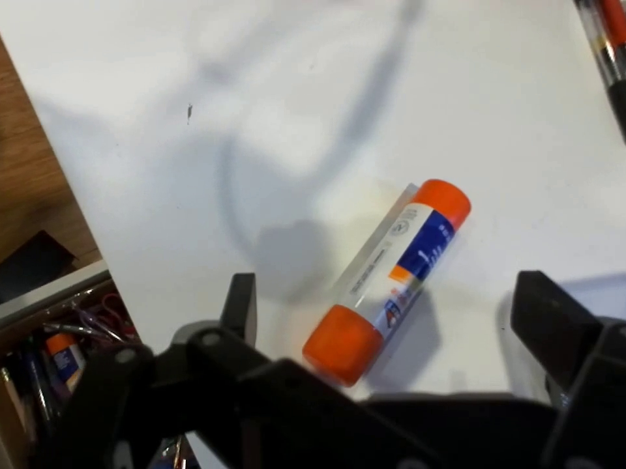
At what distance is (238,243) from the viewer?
229 mm

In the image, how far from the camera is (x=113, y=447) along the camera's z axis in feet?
0.264

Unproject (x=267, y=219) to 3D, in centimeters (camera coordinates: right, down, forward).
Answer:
(-2.2, -0.8, 23.5)

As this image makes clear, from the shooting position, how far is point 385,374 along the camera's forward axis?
0.747 ft

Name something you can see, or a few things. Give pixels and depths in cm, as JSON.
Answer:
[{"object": "glue stick", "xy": [396, 273], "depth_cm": 21.1}]

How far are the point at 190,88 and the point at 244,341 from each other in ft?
0.544

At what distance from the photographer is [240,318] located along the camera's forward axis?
0.414 feet

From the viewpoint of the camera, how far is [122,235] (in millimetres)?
219

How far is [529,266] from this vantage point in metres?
0.260

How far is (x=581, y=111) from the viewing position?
0.295m

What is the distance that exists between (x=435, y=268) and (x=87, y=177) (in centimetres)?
17.6

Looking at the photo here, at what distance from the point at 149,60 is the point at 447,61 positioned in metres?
0.166

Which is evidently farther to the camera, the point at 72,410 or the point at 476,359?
the point at 476,359

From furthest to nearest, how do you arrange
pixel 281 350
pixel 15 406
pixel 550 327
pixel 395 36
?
pixel 15 406
pixel 395 36
pixel 281 350
pixel 550 327

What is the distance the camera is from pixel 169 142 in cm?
23.3

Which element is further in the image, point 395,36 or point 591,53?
point 591,53

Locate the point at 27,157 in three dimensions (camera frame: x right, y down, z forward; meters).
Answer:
(-0.559, -0.150, 0.917)

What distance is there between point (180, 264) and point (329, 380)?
0.282 feet
